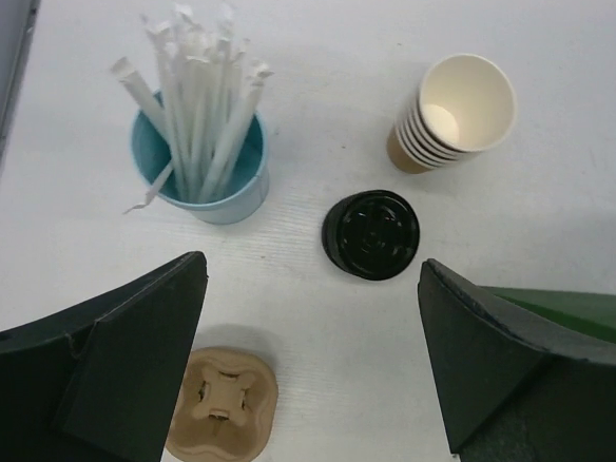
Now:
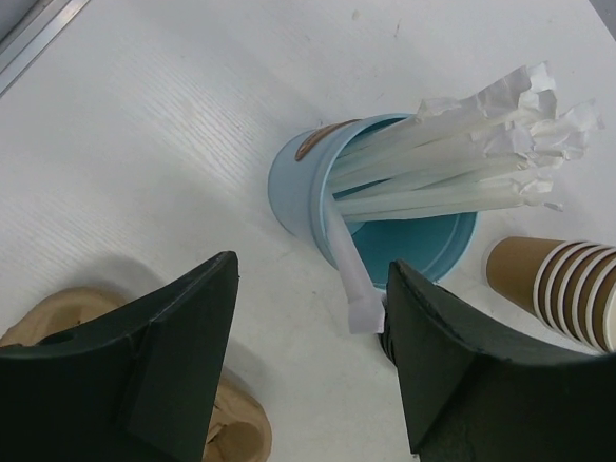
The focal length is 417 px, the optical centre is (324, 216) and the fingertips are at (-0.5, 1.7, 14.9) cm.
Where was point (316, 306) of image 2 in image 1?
[271, 266]
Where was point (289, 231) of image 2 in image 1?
[218, 223]
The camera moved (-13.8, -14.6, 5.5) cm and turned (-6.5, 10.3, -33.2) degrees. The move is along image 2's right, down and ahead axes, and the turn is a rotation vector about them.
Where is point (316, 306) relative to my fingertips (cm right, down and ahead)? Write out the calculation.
In image 1: (271, 266)
Lens distortion: small
Corrected for the turn = (271, 266) rotated by (6.5, -10.3, 33.2) degrees = (190, 162)
Shift in y = 162 - 306 = -144 px
Pixels from centre = 162 - 216 = -54 px
Depth = (focal length * move down - pixels from centre * move ahead) / shift = (417 * (-14.6) - (-54) * 5.5) / (-144) = (-6088.2 - (-297)) / (-144) = -5791.2 / (-144) = 40.2 cm
Right of the camera = (x - centre x) * depth / focal length = (316 - 324) * 40.2 / 417 = -0.8 cm
Down from the camera = (y - centre y) * depth / focal length = (306 - 216) * 40.2 / 417 = 8.7 cm
From the fingertips = (right, down, depth) - fingertips = (-0.8, 8.7, 40.2) - (-0.5, 1.7, 14.9) = (-0.3, 7.0, 25.3) cm
Between the fingers? no
